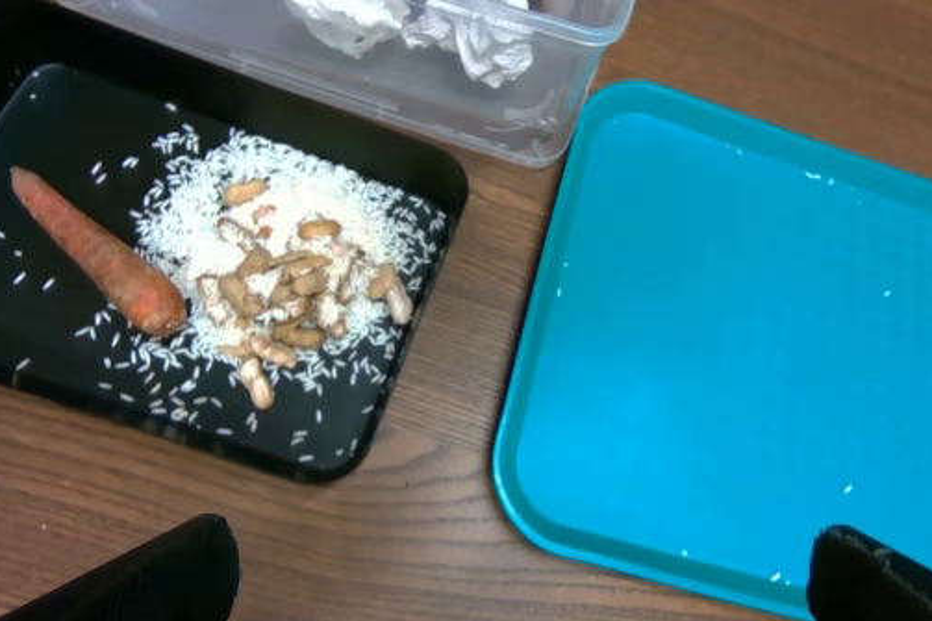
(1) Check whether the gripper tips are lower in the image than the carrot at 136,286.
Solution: Yes.
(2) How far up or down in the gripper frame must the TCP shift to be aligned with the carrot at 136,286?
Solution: Down by 31 mm.
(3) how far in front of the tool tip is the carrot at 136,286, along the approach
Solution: 193 mm.
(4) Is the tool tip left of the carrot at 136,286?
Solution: No.
